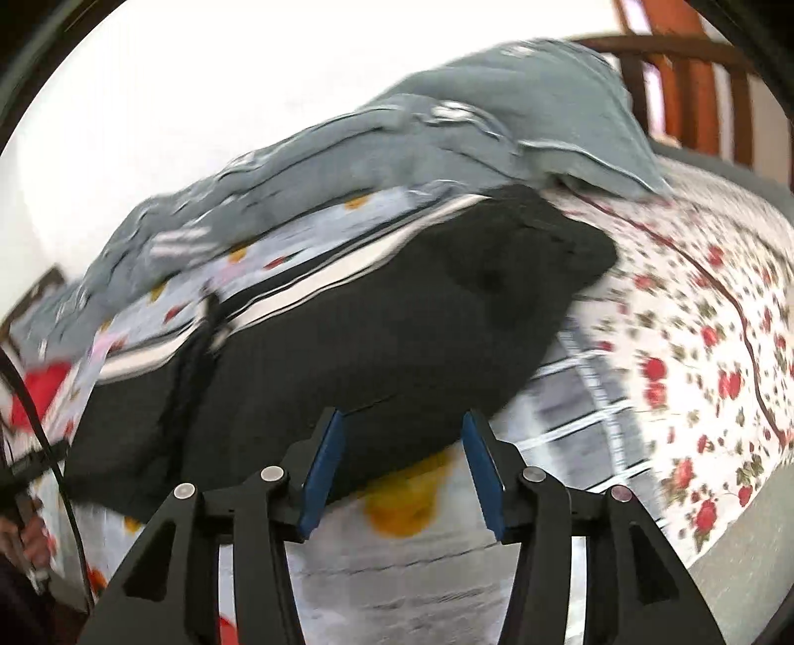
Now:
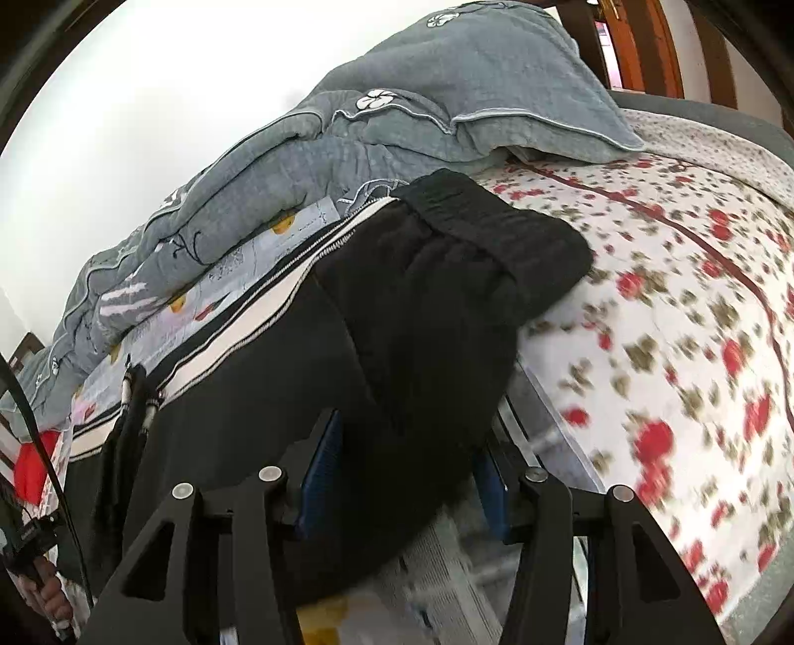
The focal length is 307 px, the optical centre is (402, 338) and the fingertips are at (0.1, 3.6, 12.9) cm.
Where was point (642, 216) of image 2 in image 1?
[656, 242]
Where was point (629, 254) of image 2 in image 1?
[643, 265]
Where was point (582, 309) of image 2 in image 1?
[607, 290]
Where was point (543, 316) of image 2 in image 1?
[581, 291]
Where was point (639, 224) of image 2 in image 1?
[653, 247]
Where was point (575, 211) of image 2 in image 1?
[608, 231]
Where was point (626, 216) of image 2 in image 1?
[644, 240]
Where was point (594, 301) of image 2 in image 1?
[616, 287]
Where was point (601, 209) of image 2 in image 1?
[627, 233]
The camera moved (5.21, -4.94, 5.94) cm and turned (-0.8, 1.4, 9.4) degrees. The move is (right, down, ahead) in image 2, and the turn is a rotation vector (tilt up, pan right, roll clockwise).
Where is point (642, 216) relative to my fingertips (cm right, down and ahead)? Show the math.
Same point in image 1: (656, 242)
Lens distortion: too large to triangulate
Depth by eye ≈ 16.8 cm
Right of the camera ≈ 18.4 cm
Down from the camera ≈ -9.4 cm
From the fingertips = (right, down, depth) - fingertips = (18.4, -9.4, 16.8) - (0.1, 3.6, 12.9) = (18.3, -13.0, 3.9) cm
Between the fingers? no
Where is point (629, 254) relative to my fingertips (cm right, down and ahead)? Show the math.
Same point in image 1: (643, 265)
Lens distortion: too large to triangulate
Depth by eye ≈ 14.9 cm
Right of the camera ≈ 14.3 cm
Down from the camera ≈ -5.3 cm
From the fingertips = (right, down, depth) - fingertips = (14.3, -5.3, 14.9) - (0.1, 3.6, 12.9) = (14.2, -8.9, 2.0) cm
Between the fingers? no
